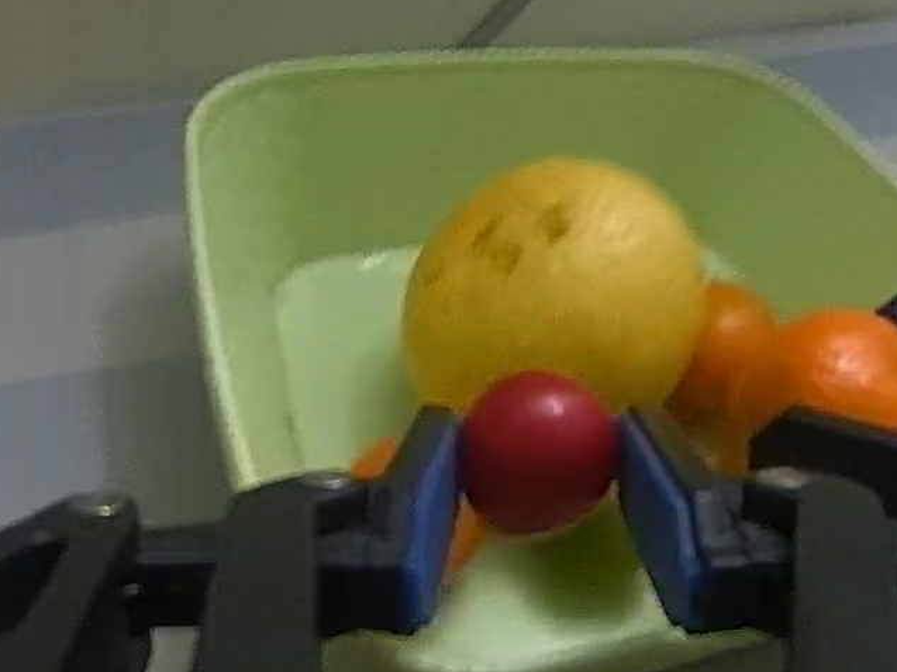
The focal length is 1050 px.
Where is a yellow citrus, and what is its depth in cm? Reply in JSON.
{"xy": [573, 272], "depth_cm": 20.0}
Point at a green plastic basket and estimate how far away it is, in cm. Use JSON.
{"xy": [323, 169], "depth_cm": 26.5}
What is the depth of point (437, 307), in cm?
20.8
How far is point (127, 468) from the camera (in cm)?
21.0
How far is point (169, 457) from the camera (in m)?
0.21
